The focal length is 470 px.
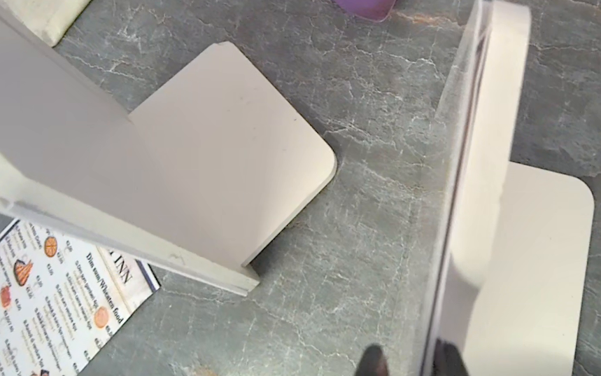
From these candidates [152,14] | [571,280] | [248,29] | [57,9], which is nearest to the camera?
[571,280]

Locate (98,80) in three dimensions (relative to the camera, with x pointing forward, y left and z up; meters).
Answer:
(0.447, 0.170, 0.090)

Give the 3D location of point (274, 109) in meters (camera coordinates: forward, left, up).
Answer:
(0.355, 0.017, 0.055)

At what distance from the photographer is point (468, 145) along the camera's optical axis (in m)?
0.094

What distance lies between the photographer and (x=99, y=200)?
20.2cm

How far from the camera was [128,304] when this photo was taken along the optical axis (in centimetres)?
39.8

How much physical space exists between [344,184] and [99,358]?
0.220 meters

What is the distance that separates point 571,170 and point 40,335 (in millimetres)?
412

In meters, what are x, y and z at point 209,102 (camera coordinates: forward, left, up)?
(0.372, 0.065, 0.062)

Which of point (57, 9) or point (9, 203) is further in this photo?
point (57, 9)

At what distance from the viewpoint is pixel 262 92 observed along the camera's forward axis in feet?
1.185

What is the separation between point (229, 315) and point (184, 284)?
4.4 centimetres

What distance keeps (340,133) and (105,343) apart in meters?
0.225

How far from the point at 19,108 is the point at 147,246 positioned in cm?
7.0

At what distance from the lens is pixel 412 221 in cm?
30.6

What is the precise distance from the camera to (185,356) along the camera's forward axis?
1.228ft

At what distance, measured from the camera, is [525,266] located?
268 mm

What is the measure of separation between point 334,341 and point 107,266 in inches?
7.51

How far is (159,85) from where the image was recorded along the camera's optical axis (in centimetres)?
41.8

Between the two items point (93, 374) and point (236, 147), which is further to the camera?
point (93, 374)

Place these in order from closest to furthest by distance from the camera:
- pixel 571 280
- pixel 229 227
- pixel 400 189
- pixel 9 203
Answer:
pixel 9 203 < pixel 571 280 < pixel 400 189 < pixel 229 227

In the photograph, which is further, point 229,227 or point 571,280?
point 229,227

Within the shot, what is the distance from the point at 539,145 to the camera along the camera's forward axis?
27.3 centimetres
